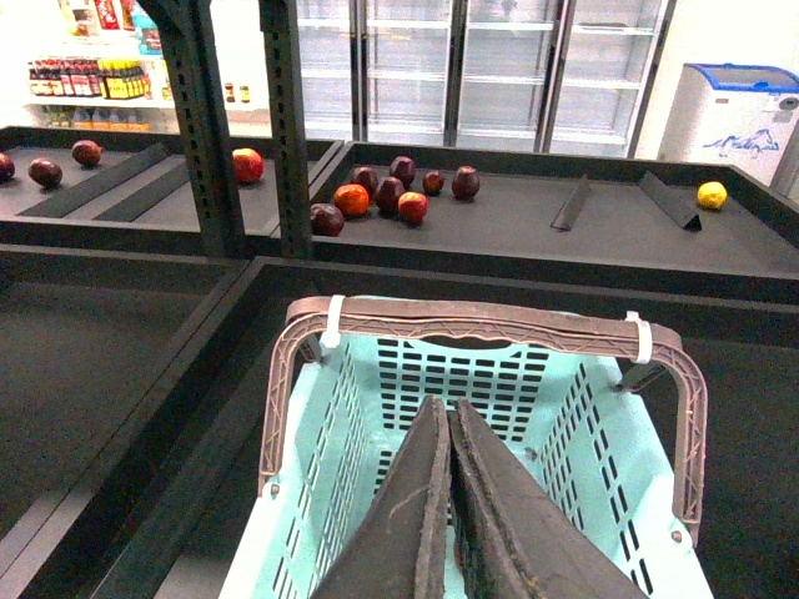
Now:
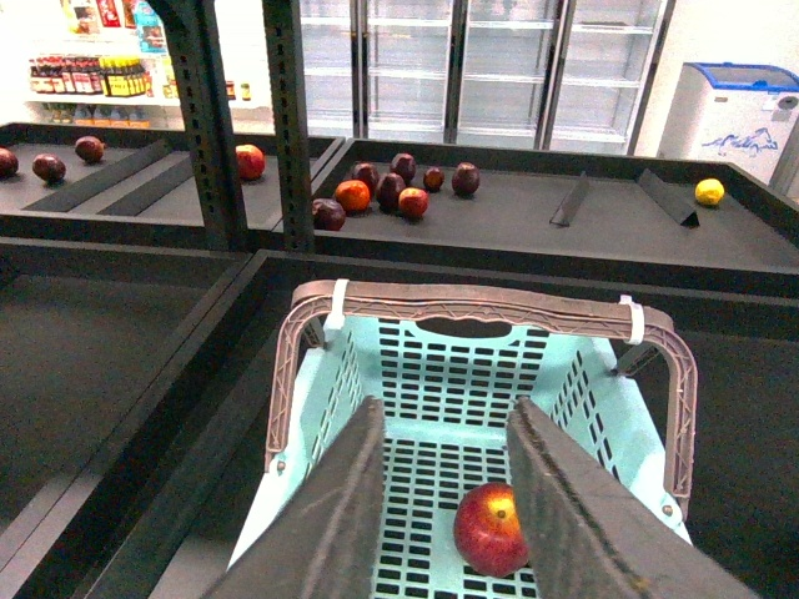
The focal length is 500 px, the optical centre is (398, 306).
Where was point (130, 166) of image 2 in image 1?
[127, 170]
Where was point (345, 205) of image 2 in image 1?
[343, 209]
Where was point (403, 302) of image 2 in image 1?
[402, 320]
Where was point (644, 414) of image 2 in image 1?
[651, 433]
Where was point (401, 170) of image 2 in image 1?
[400, 173]
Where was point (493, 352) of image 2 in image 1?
[494, 364]
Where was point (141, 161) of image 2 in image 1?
[139, 165]
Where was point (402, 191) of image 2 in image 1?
[402, 195]
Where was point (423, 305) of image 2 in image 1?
[422, 322]
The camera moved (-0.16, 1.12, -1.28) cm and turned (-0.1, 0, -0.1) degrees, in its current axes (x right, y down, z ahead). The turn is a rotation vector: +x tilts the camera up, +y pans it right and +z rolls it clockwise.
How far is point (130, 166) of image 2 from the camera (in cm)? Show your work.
Match in image 1: (127, 170)
Lens distortion: small
Without the rotation = (127, 170) rotated by (0.1, 0, 0.1) degrees = (127, 169)
Parallax in x = 127 - 130 = -3 px, too small to triangulate
Depth by eye ≈ 149.8 cm
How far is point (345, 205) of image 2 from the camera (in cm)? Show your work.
Match in image 1: (343, 209)
Lens distortion: small
Without the rotation = (343, 209) rotated by (0.1, 0, 0.1) degrees = (343, 208)
Parallax in y = 208 - 205 = 3 px, too small to triangulate
Depth by eye ≈ 124.0 cm
